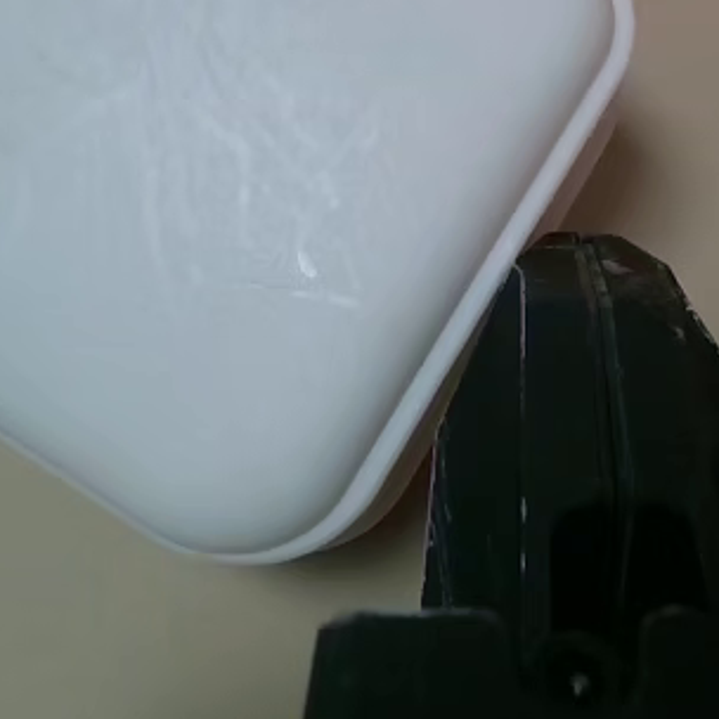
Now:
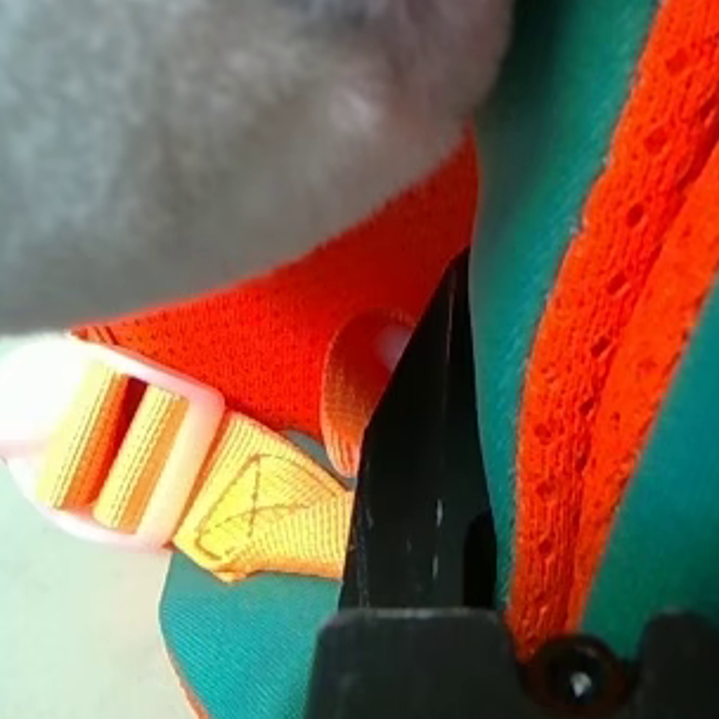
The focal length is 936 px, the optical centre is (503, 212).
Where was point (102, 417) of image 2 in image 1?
out of view
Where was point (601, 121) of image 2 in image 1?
out of view
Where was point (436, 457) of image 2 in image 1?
on the gripper
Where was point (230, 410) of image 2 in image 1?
out of view
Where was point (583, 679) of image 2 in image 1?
on the gripper
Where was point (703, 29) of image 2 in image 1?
out of view
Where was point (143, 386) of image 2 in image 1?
out of view
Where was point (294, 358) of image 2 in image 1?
out of view
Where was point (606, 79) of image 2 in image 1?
out of view
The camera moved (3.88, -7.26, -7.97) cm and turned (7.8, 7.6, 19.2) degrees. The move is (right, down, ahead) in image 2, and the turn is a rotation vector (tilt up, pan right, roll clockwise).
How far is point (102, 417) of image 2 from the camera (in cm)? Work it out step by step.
Same point in image 1: out of view, so can't triangulate
Depth by eye ≈ 15.2 cm
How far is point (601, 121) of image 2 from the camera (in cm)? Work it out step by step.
Same point in image 1: out of view, so can't triangulate
Depth by eye ≈ 6.5 cm
